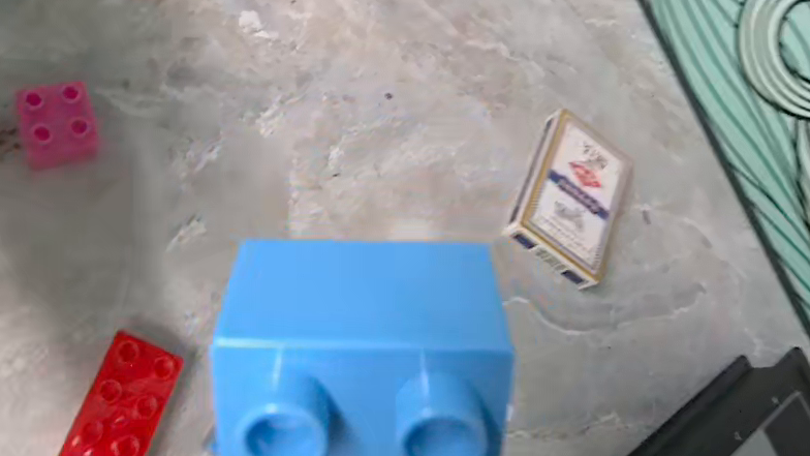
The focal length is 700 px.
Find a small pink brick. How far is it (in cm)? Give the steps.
Pixel: (56, 126)
Edge pixels: (49, 85), (65, 164)
Span in the image = √((65 − 49)² + (164 − 85)²) = 81 px
Real span ≈ 3.6 cm
Depth = focal length × real span ÷ span in the image = 700 × 3.6 ÷ 81 = 31.1 cm
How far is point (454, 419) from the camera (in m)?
0.07
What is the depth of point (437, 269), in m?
0.09
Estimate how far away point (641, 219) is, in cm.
46.9
